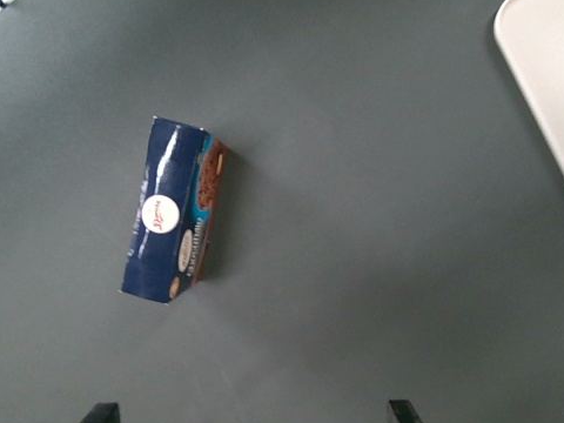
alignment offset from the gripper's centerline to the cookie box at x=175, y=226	left by 7.8 cm, up by 3.9 cm
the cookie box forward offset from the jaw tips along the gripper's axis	23.4 cm
